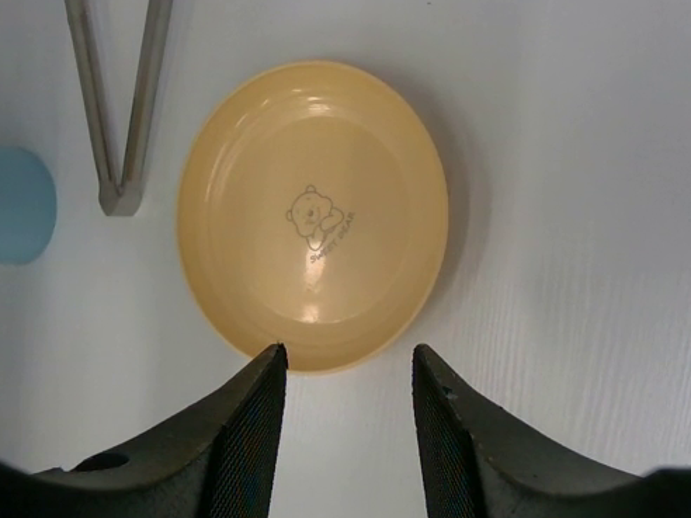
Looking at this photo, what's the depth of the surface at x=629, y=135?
~11.5 inches.
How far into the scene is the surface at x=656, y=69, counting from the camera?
~11.3 inches.
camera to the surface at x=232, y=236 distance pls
~15.6 inches.
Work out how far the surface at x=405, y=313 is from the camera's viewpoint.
~13.0 inches.
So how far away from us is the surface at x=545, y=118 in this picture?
~12.2 inches.
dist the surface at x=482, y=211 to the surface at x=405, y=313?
~3.0 inches.
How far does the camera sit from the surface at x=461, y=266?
~13.1 inches.
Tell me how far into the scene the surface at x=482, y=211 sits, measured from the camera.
~12.9 inches.
